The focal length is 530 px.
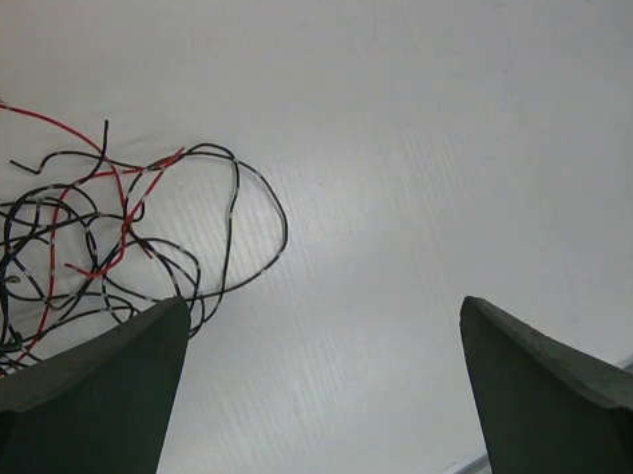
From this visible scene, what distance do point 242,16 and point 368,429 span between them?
0.237 meters

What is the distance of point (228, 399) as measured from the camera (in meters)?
0.270

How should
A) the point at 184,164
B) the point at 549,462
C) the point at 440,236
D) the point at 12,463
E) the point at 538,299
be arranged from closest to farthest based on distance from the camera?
the point at 12,463 → the point at 549,462 → the point at 184,164 → the point at 440,236 → the point at 538,299

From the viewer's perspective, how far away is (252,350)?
27.5 cm

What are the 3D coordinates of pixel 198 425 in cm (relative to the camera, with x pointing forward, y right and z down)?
(26.4, -5.9, 9.5)

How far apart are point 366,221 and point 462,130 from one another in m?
0.089

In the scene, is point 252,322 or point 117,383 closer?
point 117,383

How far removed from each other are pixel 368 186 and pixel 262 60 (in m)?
0.090

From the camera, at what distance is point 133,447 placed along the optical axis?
10.9 centimetres

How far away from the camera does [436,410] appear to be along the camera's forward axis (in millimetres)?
316

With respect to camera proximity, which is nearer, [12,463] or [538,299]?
[12,463]

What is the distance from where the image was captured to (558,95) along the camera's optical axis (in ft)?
1.170

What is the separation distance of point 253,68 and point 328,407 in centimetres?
18.8

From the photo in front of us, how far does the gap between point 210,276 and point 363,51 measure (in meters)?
0.154

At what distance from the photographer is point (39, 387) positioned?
8.4 cm

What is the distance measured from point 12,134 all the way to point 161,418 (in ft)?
0.569

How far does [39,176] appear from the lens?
24.1 cm

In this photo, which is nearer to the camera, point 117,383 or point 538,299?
point 117,383

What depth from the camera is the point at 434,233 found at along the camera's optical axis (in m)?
0.317

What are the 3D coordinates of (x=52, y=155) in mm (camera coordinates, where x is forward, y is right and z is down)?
(244, -121, -37)

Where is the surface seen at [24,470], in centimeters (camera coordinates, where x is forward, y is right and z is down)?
(7.2, -4.0, 3.2)

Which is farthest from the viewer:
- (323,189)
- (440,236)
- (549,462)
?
(440,236)

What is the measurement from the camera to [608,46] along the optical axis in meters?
0.376
